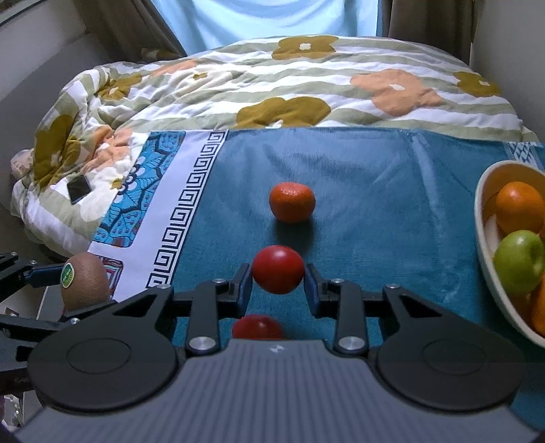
Q1. Of the orange mandarin near 292,201 and pixel 293,7, which sits deeper in the scene?
A1. pixel 293,7

Q2. Need depth of the blue towel near 375,177 from the camera.
A2. 23.7 centimeters

Q3. Find the distance between pixel 450,33 and the camera.
A3. 85.2 centimeters

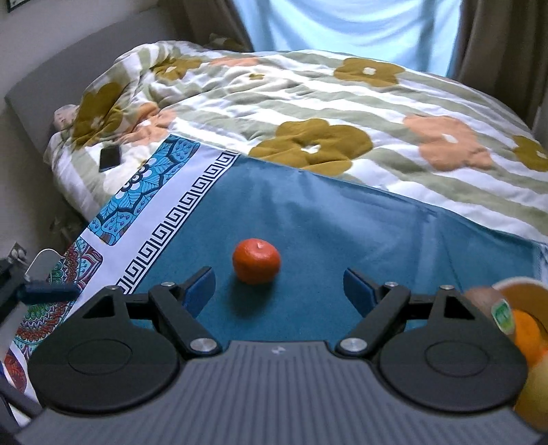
Q4. Of the dark phone near 110,157 and pixel 254,403, which sits deeper in the scene?
A4. the dark phone near 110,157

Q5. Need depth of the floral quilt near 343,103 from the camera.
A5. 72.5 centimeters

Q6. Find the distance between pixel 231,112 and the camera.
A6. 77.7 centimeters

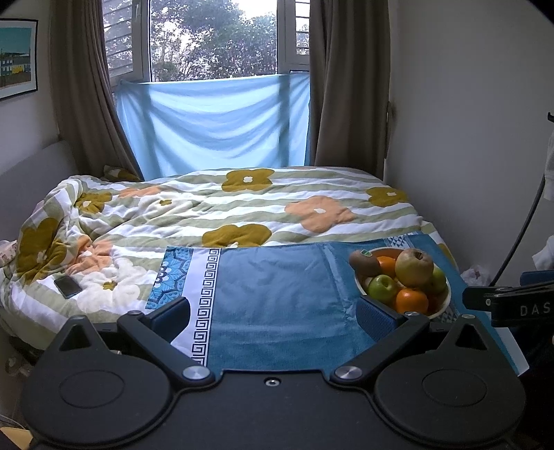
Q7. Of the blue cloth near 277,294 and the dark phone near 68,286, which sits deeper in the scene?
A7. the dark phone

Q8. Need depth of pixel 462,268 from the camera.
A8. 94.3 centimeters

Q9. Find the distance between pixel 110,274 and the camera.
A9. 77.7 centimeters

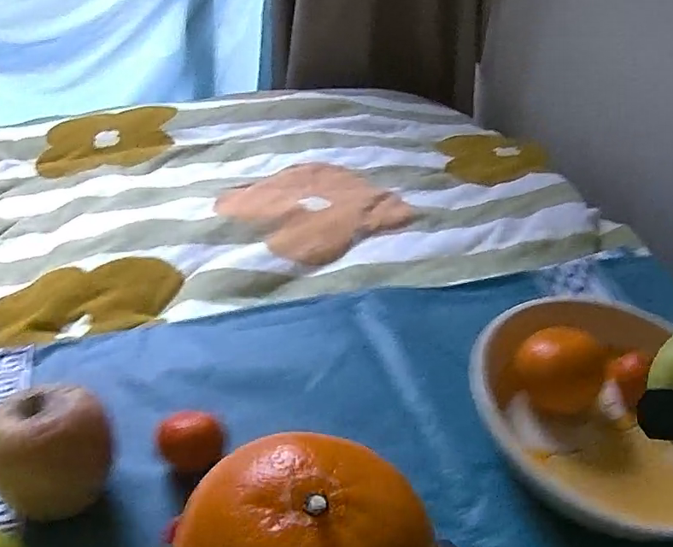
Q10. Of the blue cloth near 317,348 and the bowl near 488,383, which sits deeper in the scene?
A10. the blue cloth

Q11. Need depth of the flowered duvet near 147,202 from the camera.
A11. 95.6 centimeters

Q12. Find the distance between pixel 330,284 and the camera.
A12. 83.0 centimeters

